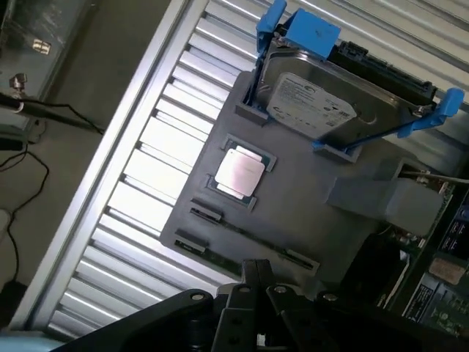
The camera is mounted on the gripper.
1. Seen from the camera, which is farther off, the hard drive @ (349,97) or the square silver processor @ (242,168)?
square silver processor
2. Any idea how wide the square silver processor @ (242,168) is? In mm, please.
43
